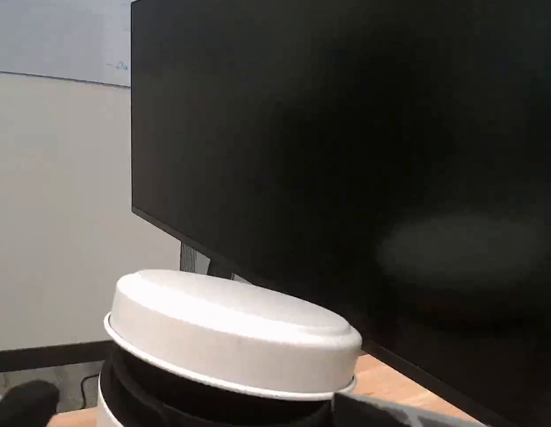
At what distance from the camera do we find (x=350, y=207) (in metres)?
0.40

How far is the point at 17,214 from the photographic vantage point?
1523 mm

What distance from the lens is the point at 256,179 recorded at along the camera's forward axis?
0.49m

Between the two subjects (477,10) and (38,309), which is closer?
(477,10)

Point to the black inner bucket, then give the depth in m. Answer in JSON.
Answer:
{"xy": [207, 418], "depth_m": 0.211}

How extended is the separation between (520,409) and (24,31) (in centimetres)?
169.9

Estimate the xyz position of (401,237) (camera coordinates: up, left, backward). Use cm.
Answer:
(-1.8, -10.2, -36.1)

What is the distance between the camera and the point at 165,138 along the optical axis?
2.124 ft

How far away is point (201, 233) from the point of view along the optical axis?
59.6 centimetres

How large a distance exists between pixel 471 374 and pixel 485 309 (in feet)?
0.17

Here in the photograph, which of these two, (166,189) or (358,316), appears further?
(166,189)

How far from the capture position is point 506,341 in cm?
30.0

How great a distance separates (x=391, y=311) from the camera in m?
0.37

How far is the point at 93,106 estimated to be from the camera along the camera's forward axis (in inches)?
63.30

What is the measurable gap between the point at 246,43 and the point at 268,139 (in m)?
0.11

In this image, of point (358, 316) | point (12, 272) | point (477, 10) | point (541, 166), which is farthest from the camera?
point (12, 272)

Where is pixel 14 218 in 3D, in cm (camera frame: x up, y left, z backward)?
(0.6, 100.2, -152.1)

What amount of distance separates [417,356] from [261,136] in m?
0.27
